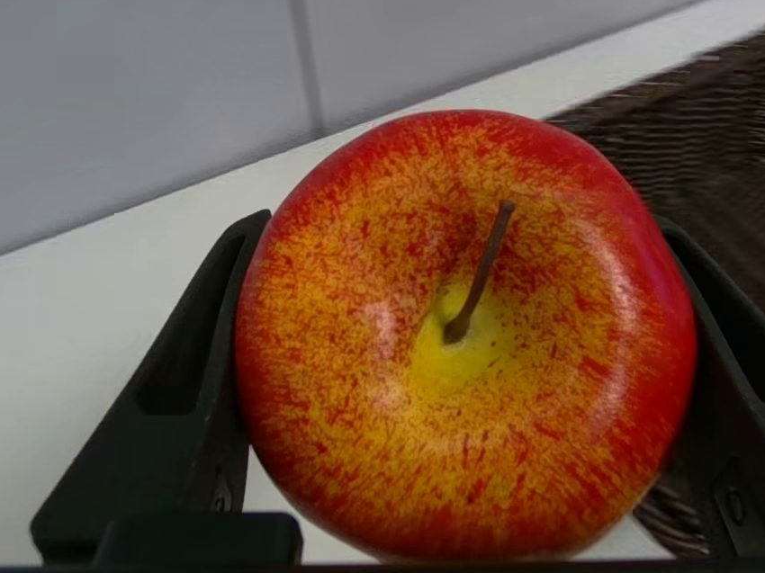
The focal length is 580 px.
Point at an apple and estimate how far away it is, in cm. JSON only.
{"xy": [463, 439], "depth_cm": 7.3}
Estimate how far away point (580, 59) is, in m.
0.477
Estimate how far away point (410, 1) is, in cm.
38.7
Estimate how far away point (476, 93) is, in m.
0.459
